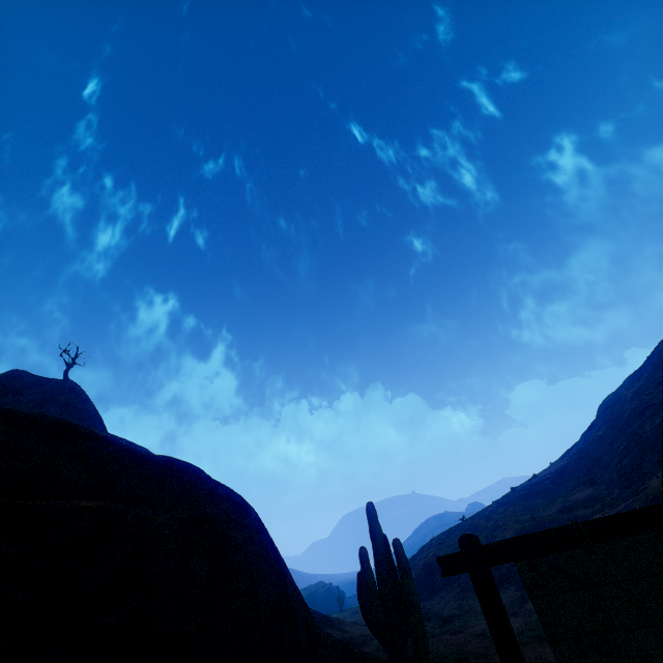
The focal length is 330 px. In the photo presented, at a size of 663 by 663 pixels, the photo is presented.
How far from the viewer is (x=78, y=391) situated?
90.7 feet

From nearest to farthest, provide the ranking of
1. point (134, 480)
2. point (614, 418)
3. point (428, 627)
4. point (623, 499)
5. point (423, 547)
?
point (134, 480) → point (428, 627) → point (623, 499) → point (614, 418) → point (423, 547)

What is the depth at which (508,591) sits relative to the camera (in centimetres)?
1988

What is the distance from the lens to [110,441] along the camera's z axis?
898cm

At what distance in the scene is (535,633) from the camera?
10.6 metres

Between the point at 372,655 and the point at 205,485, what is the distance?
6.83 meters

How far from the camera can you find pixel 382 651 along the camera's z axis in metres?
13.7

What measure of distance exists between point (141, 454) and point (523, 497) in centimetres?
3879

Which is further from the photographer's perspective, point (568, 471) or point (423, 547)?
point (423, 547)

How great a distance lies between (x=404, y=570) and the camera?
9.05m

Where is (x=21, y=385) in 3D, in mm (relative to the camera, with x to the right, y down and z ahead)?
(-24583, 4309, 26266)

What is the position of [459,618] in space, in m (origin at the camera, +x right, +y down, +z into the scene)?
(6.82, 15.32, 17.67)

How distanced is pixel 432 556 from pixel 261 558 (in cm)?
2863

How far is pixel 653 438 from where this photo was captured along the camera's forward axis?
21.0 metres

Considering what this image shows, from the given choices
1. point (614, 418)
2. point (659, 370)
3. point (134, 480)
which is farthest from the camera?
point (614, 418)

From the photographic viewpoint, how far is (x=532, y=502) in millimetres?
32719

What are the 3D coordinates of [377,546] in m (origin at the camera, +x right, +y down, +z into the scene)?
(1.35, 6.29, 9.70)

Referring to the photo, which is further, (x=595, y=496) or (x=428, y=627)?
(x=595, y=496)

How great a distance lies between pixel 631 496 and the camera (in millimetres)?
19250

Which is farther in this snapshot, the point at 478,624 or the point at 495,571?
the point at 495,571

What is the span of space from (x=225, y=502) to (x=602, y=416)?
47253 millimetres

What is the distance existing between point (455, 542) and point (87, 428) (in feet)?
122

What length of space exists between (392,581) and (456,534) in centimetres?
3376
